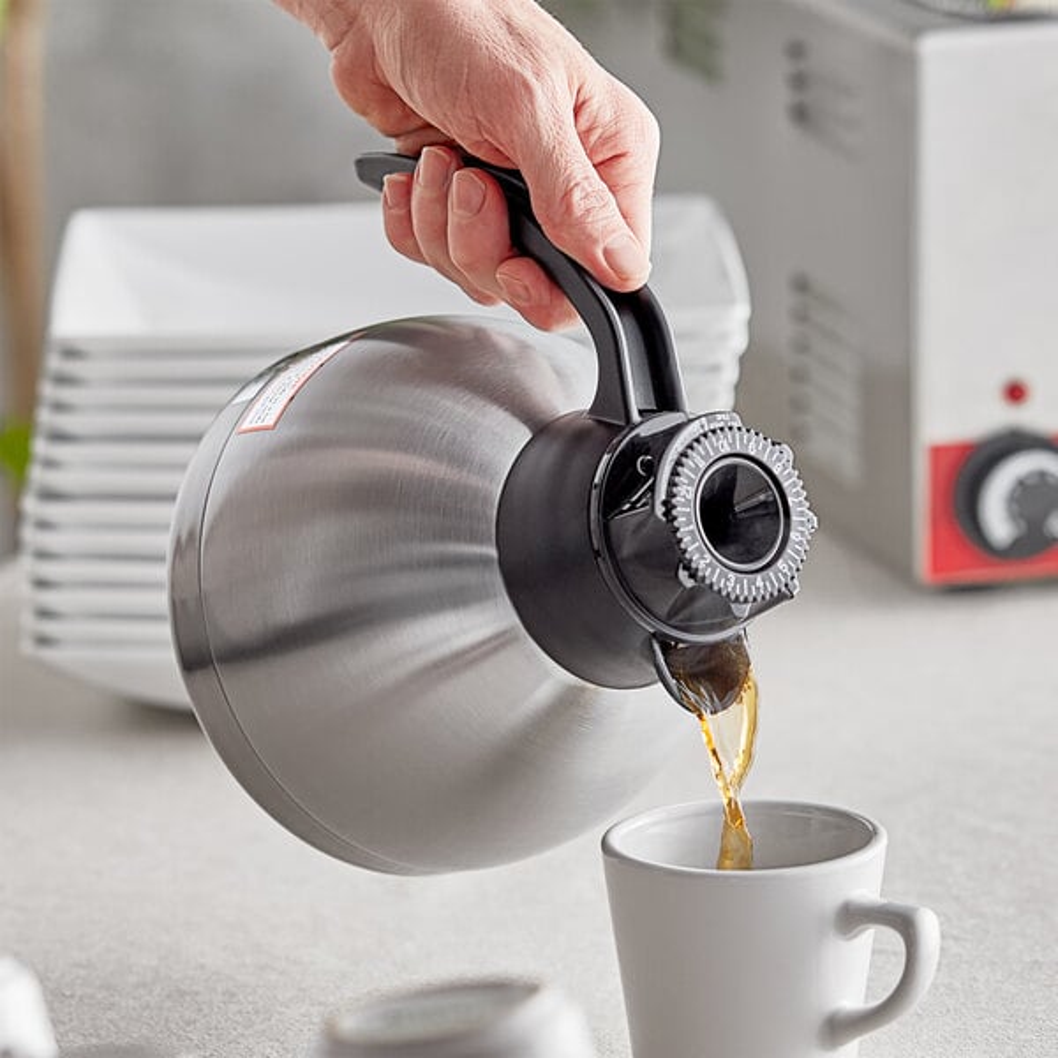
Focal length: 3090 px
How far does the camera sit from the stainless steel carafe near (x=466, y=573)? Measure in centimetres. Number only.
92.5

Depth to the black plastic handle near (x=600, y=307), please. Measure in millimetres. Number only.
953

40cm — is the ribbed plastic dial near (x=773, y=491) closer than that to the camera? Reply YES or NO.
NO

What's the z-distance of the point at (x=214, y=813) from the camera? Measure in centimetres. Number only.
124.2

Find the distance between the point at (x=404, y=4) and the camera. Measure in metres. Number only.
1.084

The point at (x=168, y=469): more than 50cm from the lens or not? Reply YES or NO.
YES

